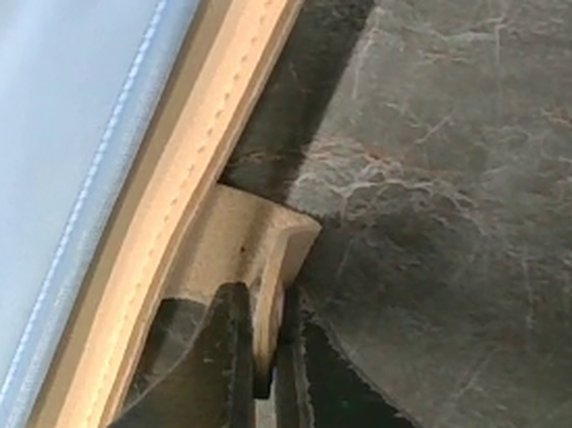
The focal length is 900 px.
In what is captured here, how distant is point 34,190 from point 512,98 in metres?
0.076

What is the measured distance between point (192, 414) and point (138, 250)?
0.052m

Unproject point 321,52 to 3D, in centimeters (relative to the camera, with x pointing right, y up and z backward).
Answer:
(0.6, 2.6, -14.2)

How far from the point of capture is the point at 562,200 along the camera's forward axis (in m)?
0.135

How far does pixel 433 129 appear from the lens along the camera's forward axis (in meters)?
0.139

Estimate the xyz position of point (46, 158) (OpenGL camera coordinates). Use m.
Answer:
(-0.038, 0.009, -0.142)

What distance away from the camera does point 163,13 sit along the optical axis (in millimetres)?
127

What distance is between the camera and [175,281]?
156 millimetres

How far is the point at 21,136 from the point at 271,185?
0.042 m

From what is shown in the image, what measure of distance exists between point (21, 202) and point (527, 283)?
3.21 inches

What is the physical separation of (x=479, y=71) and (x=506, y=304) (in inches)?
1.43

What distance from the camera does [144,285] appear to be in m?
0.139

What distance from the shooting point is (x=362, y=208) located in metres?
0.146

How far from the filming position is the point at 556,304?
138 millimetres

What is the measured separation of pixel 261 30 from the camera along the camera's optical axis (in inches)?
5.04

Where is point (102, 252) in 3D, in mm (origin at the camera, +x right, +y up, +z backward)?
(-28, -6, -140)

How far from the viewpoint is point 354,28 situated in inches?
5.50

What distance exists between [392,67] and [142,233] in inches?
1.82
